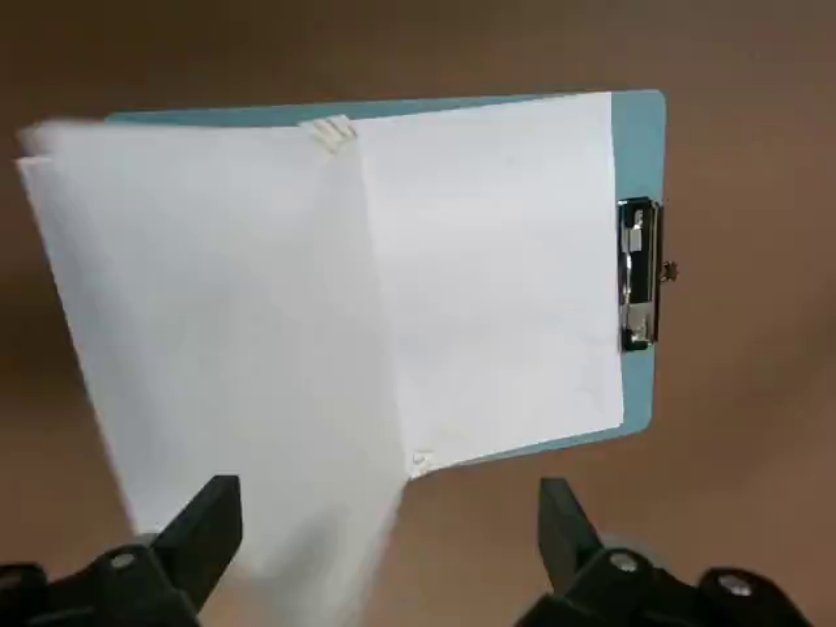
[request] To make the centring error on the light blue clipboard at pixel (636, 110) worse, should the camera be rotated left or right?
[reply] Left.
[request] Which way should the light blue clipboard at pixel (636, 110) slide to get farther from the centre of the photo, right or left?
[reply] Right.
